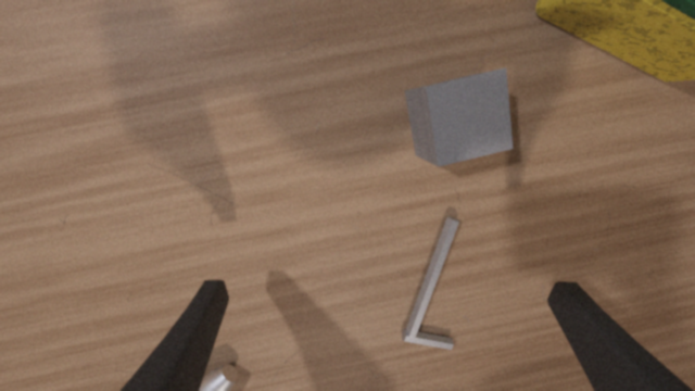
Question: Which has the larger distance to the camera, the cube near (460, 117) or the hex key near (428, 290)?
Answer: The hex key

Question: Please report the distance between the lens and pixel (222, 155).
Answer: 11.7cm

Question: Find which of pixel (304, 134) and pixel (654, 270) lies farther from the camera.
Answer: Pixel (654, 270)

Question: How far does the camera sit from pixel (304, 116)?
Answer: 11.6cm

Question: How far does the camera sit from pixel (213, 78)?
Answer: 11.1cm

